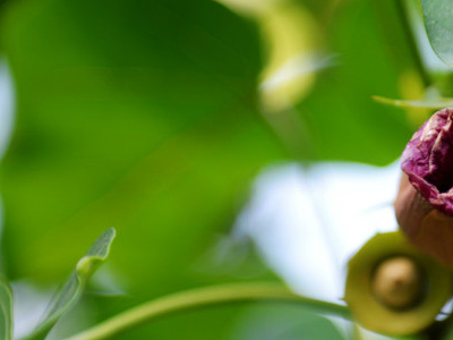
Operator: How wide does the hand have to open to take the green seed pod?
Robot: Approximately 2.0 centimetres.
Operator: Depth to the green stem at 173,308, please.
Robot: Around 25.3 centimetres.
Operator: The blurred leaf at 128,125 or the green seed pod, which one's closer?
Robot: The nearer one is the green seed pod.
